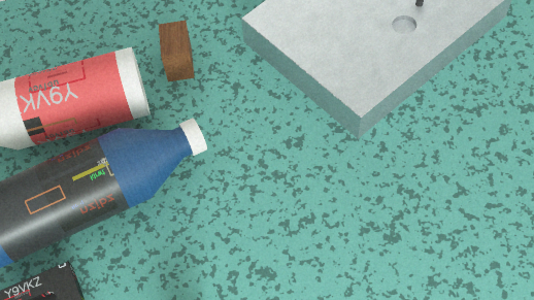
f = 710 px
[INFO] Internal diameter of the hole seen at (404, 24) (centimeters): 2.2
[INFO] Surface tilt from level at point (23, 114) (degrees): 41
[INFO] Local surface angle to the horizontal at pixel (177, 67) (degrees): 90
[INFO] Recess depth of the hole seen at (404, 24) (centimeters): 0.6
